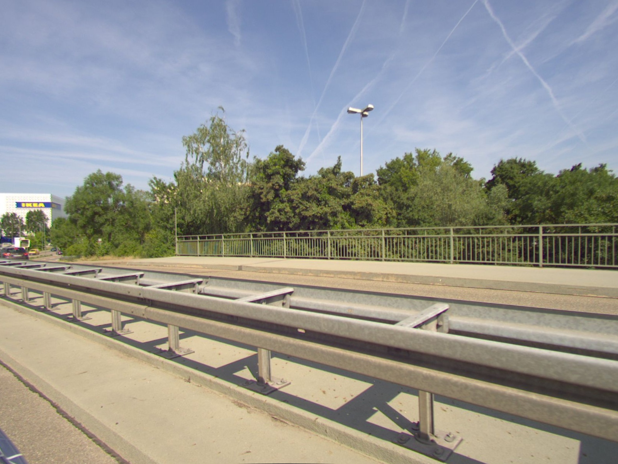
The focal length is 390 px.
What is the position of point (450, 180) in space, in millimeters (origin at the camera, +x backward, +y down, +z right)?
(-38627, -4883, 13882)

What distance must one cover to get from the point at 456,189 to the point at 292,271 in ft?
99.5

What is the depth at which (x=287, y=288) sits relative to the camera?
10055mm

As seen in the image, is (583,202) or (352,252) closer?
(352,252)

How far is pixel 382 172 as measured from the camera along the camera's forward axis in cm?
5591

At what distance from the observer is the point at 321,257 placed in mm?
16297

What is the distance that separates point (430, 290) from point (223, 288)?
515cm

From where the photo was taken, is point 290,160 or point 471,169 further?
point 471,169

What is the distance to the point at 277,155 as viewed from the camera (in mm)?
19065

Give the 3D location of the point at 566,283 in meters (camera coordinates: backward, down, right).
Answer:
(-8.56, 1.07, 5.49)

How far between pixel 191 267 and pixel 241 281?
632 centimetres

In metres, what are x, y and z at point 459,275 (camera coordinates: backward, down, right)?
(-10.11, 1.08, 3.85)

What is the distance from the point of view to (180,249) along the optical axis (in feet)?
86.1

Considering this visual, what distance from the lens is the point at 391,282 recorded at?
10.7 meters

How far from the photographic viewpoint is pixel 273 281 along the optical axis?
11487mm

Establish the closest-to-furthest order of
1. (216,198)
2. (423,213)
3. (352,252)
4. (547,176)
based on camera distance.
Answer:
(352,252) → (216,198) → (423,213) → (547,176)

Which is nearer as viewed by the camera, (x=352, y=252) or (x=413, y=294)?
(x=413, y=294)

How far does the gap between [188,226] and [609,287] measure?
940 inches

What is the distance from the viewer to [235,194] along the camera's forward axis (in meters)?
22.4

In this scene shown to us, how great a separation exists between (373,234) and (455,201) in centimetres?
2124

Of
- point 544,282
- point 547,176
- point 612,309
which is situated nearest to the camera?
point 612,309

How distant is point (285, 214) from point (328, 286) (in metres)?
8.88

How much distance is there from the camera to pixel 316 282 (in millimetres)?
11070
